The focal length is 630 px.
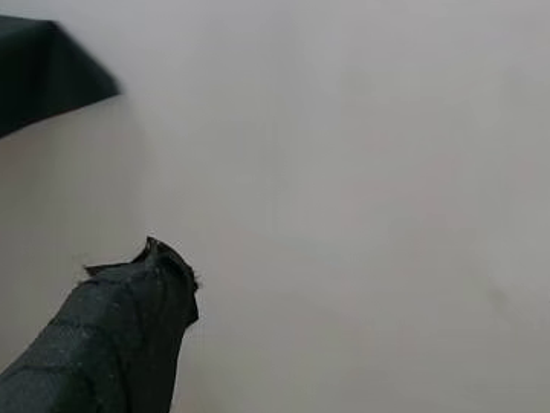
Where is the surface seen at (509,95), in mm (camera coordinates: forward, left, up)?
(532, -209, 99)

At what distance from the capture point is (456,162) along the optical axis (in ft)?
1.900

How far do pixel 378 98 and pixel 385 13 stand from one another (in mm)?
79

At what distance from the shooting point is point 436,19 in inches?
20.61

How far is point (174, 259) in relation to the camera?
0.110 m

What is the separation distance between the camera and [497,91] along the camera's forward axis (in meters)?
0.534

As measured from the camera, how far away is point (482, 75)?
1.747 feet

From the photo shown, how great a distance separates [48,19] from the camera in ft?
2.140

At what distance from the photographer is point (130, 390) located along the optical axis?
8.0 centimetres

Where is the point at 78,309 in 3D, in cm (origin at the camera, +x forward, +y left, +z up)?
(8.1, 2.4, -1.3)

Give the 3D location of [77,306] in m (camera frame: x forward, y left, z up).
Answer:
(0.081, 0.025, -0.013)

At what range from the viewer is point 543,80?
516 millimetres

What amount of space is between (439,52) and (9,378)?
1.710ft

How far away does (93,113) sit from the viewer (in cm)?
69.1
